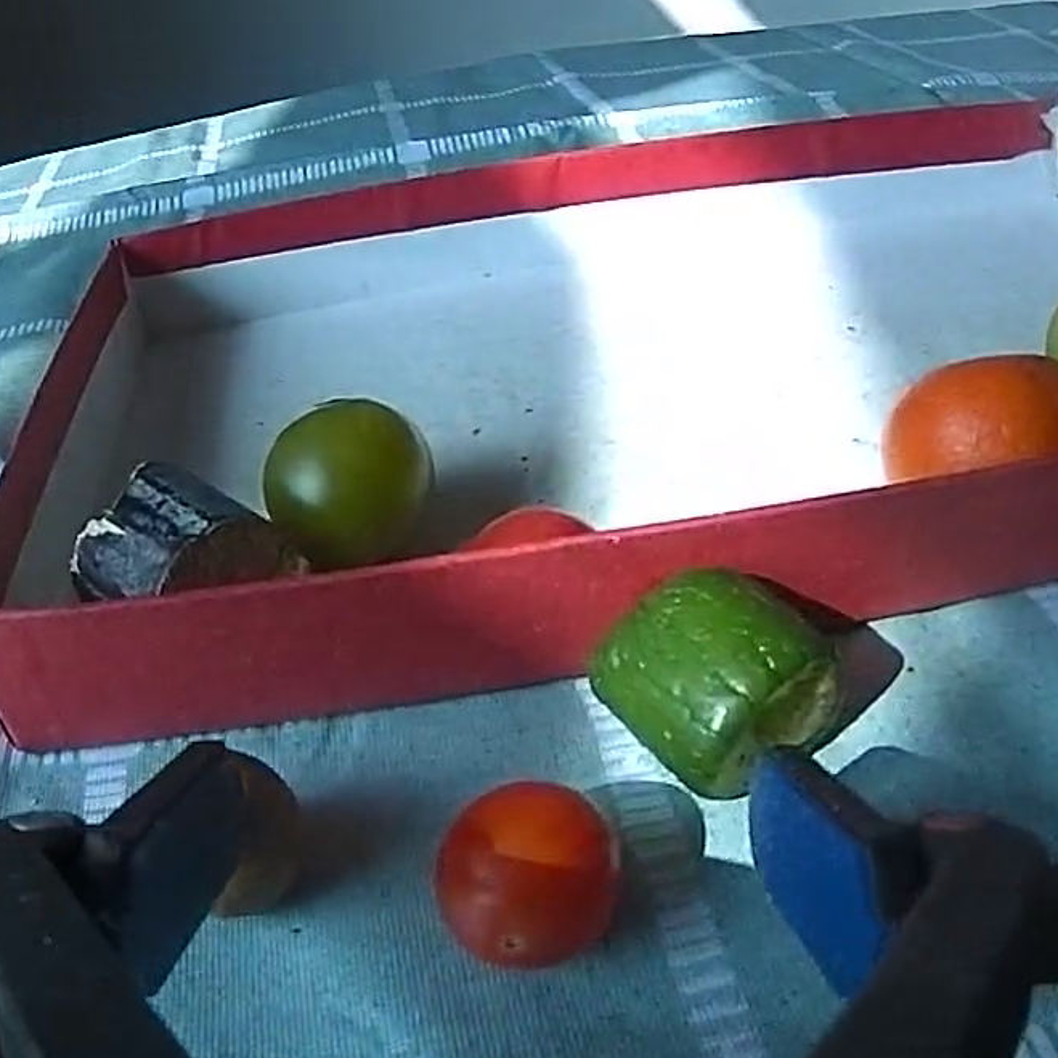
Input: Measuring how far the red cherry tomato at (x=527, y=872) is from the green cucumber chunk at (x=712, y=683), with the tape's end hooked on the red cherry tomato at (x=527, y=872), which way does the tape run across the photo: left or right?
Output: right
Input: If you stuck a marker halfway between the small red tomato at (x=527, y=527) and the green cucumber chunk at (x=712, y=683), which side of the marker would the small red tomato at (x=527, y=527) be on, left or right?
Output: left
